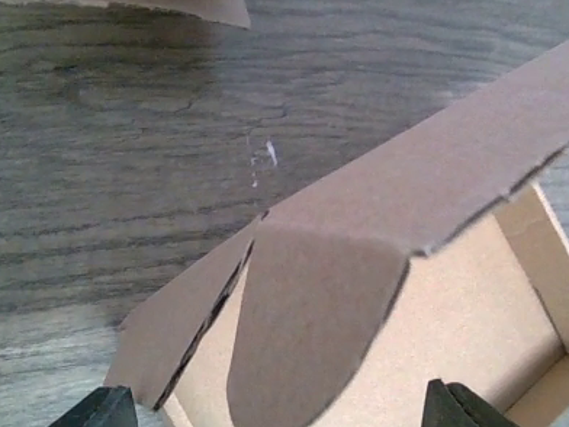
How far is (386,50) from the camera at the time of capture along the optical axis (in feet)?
0.984

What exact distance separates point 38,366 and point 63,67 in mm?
118

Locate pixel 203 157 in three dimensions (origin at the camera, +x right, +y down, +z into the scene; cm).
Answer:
(-3.5, -2.4, 24.6)

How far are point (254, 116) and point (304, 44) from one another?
4.9 cm

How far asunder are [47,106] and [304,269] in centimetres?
19.5

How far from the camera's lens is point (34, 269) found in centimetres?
21.0

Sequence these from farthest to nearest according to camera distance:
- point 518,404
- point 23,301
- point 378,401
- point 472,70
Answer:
point 472,70 → point 518,404 → point 378,401 → point 23,301

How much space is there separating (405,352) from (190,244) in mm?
112

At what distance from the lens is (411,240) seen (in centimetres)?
5.0

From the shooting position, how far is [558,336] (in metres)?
0.305

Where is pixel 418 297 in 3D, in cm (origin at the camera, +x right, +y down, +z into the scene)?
(6.5, 4.0, 27.5)

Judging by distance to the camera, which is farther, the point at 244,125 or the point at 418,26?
the point at 418,26

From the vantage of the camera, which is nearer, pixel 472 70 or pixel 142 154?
pixel 142 154

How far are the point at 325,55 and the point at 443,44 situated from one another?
7.8cm

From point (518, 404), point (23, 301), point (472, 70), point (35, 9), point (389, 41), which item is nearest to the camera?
point (23, 301)

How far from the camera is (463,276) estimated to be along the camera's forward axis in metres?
0.288

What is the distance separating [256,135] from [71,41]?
0.087 m

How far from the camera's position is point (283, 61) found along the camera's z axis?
273mm

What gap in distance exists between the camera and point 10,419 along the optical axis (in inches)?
7.74

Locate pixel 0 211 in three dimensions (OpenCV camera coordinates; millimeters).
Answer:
(-106, -1, 209)

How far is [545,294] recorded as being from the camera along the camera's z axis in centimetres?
30.1

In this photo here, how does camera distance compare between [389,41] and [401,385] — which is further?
[389,41]

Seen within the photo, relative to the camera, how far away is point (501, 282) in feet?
0.976
